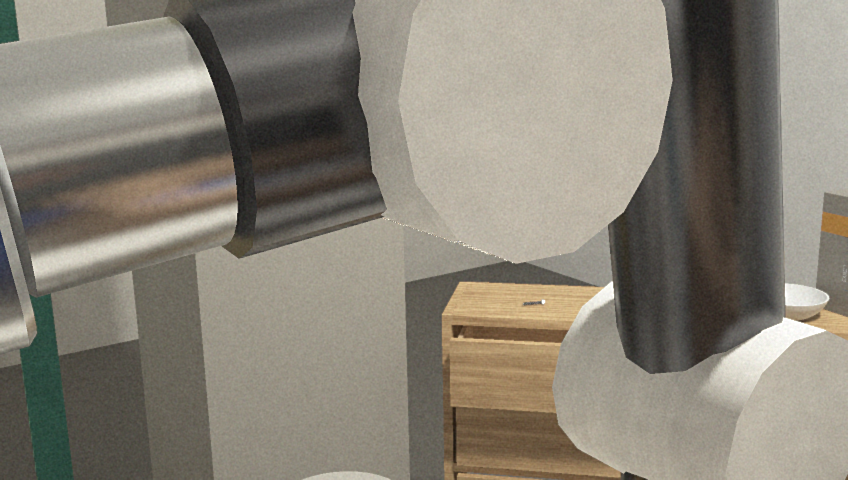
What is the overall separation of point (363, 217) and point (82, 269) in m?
0.071

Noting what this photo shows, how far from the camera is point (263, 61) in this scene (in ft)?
0.697

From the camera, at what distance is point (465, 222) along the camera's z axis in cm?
22.4

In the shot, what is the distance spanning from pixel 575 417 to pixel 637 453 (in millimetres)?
36

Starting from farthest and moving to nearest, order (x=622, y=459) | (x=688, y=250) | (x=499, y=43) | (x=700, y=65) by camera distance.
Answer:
(x=622, y=459) > (x=688, y=250) > (x=700, y=65) > (x=499, y=43)

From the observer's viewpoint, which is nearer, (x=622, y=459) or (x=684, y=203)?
(x=684, y=203)

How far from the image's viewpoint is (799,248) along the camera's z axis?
10.765 feet

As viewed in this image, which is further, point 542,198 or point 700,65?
point 700,65

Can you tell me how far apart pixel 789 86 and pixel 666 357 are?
10.266ft

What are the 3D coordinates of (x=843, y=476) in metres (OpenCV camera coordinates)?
(0.172, 0.097, 0.385)

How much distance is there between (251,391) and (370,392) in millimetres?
216

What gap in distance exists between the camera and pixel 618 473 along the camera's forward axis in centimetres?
162.3

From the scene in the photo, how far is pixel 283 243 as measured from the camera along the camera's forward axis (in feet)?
0.794

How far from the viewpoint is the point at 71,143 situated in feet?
0.643

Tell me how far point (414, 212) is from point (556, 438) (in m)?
1.460

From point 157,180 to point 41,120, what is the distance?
2.6cm

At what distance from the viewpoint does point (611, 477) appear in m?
1.640

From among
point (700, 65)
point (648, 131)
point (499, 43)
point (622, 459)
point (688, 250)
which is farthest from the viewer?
point (622, 459)

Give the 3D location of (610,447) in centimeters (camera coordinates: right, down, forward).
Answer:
(7.8, 8.7, 39.4)

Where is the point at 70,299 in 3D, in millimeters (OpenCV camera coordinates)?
(-1300, 219, 3454)

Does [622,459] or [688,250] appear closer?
[688,250]

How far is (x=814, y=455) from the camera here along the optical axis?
370 millimetres

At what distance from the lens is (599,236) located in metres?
4.112
